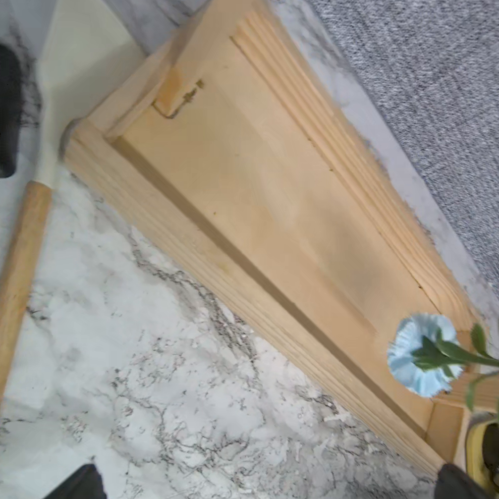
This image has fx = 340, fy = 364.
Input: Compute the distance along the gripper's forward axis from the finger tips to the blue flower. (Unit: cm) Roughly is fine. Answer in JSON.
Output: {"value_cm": 18}
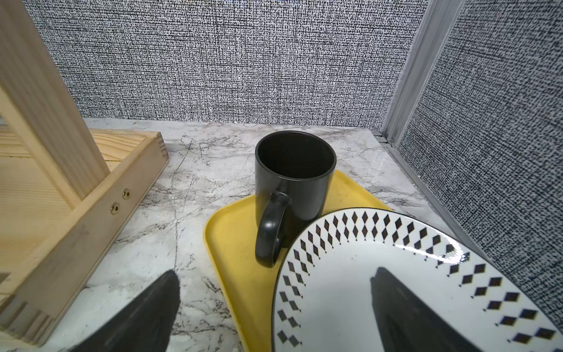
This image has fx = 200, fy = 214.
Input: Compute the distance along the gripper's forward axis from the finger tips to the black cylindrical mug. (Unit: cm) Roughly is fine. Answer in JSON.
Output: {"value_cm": 15}
